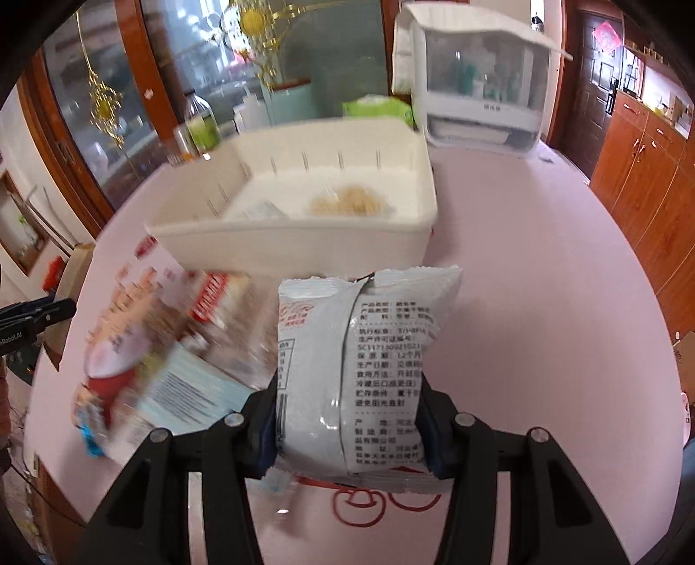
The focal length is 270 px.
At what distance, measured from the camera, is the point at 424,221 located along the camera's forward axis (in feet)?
0.581

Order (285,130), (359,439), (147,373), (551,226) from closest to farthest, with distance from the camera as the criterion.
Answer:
(359,439)
(147,373)
(551,226)
(285,130)

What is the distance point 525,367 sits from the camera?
0.627 feet

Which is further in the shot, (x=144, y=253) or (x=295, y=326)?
(x=144, y=253)

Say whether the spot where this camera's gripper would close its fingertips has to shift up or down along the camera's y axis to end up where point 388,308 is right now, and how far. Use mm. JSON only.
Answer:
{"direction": "up", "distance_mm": 33}

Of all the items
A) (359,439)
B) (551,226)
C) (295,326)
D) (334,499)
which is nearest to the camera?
(359,439)

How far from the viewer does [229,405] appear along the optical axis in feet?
0.545

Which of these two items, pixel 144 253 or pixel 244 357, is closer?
pixel 244 357

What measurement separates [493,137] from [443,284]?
18.20 inches

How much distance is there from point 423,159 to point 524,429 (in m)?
0.277

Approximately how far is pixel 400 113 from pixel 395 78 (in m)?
0.092

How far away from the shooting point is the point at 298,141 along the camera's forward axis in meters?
0.351

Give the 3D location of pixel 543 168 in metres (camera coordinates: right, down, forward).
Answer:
(0.385, -0.259, 0.372)

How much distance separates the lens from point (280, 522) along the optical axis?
0.144 m

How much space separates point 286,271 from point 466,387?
196 mm

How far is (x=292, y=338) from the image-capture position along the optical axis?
0.314ft

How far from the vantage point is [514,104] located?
0.294 metres

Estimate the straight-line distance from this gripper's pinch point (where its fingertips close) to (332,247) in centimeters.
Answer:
11.7

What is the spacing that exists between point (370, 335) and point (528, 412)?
18.4 centimetres

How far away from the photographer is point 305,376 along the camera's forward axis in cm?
8.5

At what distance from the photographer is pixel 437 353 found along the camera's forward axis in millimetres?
211

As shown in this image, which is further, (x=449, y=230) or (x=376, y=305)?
(x=449, y=230)

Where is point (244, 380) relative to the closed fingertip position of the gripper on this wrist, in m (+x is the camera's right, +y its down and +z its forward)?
(-0.082, 0.027, 0.059)

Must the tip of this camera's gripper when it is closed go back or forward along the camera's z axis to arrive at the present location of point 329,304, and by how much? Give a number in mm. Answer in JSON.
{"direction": "back", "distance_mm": 30}

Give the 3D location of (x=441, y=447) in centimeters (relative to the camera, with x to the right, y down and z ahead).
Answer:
(2.7, 4.3, 6.5)

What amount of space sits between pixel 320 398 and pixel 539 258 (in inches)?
11.92

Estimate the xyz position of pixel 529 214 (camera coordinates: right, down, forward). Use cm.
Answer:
(25.5, -11.8, 29.6)
